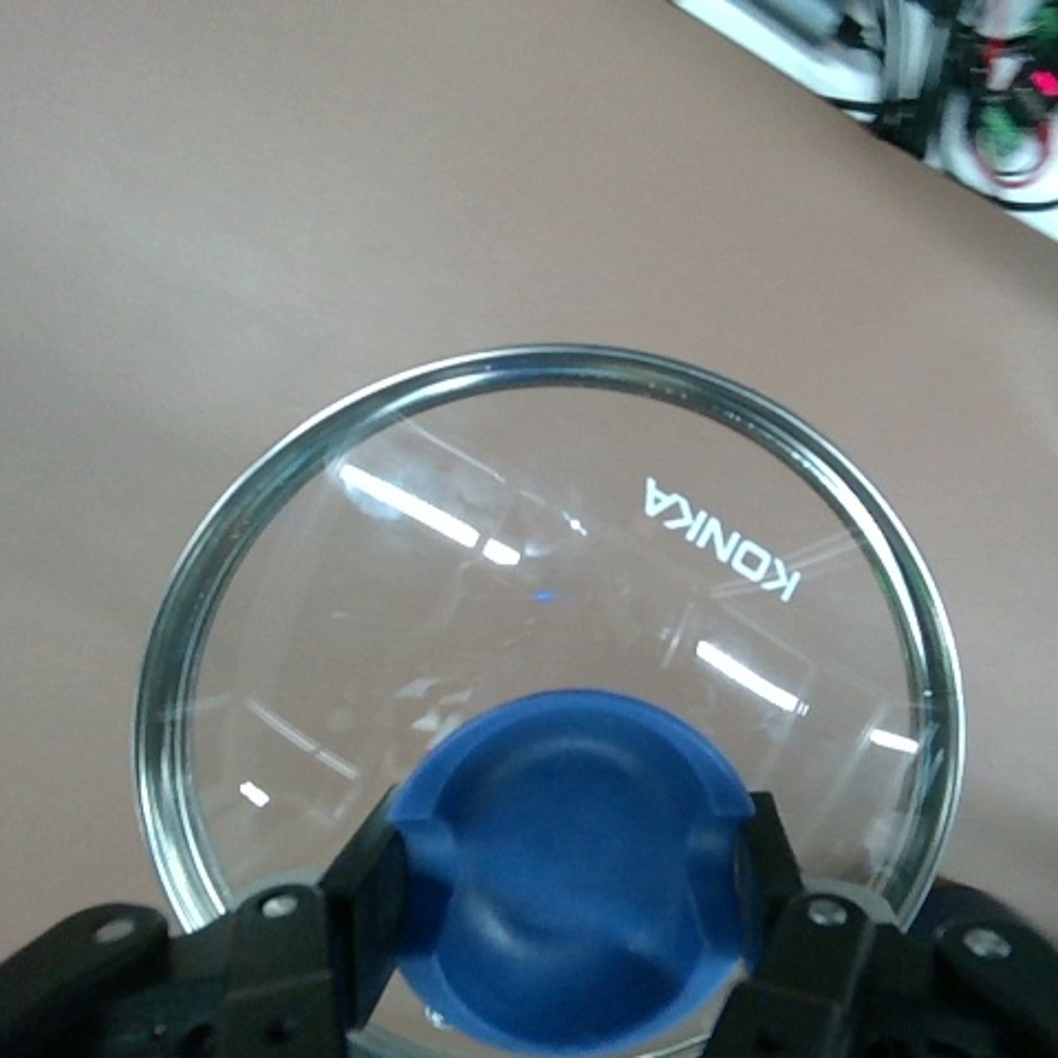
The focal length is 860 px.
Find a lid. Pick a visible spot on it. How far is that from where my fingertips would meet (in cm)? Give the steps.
Where the fingertips would meet: pixel (579, 861), depth ≈ 16.4 cm
Lid: pixel (516, 523), depth ≈ 19.5 cm
Ahead = object depth - fingertip depth = 19.5 - 16.4 = 3.1 cm
Right of the fingertips ≈ -1.6 cm
Down from the fingertips ≈ -6.6 cm
Straight-line distance = √(ahead² + right² + down²) = √(3.1² + (-1.6)² + (-6.6)²) = 7.5 cm
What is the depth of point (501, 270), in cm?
50.8
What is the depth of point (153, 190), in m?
0.485
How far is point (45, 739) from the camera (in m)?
0.489
